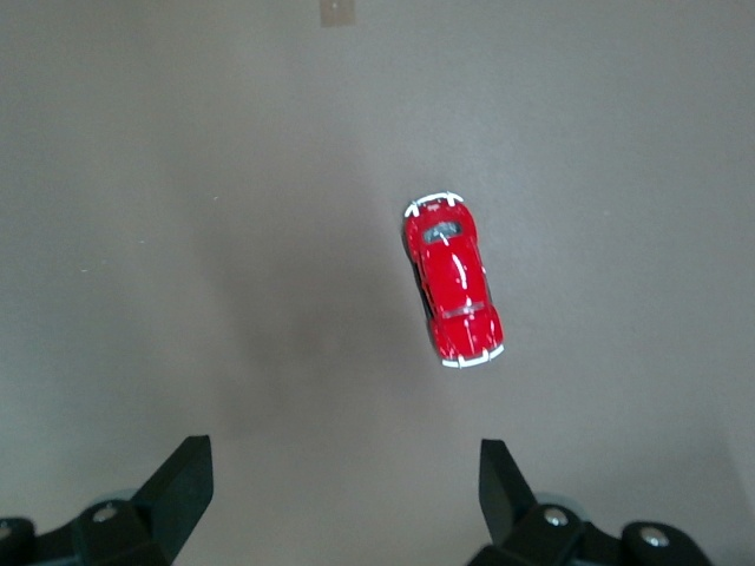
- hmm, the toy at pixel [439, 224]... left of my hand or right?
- Right.
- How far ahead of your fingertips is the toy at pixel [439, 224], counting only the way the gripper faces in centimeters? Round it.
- 13 centimetres.
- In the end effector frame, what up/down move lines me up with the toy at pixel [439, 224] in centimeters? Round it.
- Up by 8 centimetres.
